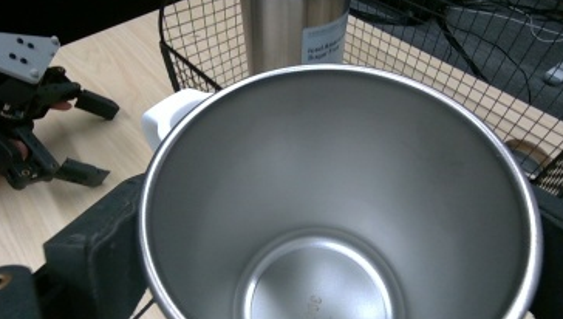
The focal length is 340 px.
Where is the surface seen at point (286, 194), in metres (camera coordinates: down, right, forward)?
(0.011, 0.002, 0.103)

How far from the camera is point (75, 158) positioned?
365 millimetres

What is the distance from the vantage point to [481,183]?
76 mm

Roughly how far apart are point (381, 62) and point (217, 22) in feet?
0.859

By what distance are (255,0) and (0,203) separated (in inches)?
12.27

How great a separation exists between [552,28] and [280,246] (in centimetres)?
222.6

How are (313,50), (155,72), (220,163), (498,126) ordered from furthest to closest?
(155,72), (498,126), (313,50), (220,163)

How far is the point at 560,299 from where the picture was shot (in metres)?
0.063

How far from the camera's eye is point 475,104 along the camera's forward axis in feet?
1.333

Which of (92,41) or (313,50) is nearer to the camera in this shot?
(313,50)

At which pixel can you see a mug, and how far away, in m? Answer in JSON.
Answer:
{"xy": [336, 209], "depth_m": 0.106}

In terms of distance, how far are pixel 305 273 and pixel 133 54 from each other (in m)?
0.471

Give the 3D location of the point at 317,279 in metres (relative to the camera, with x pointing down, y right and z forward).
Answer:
(0.037, 0.011, 0.102)

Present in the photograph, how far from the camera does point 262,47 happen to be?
26.4 cm

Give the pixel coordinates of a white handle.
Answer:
[166, 116]

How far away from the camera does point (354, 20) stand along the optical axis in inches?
20.97

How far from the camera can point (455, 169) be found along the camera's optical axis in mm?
82

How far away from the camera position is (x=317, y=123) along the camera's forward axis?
0.095m

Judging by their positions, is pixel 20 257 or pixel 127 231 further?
pixel 20 257
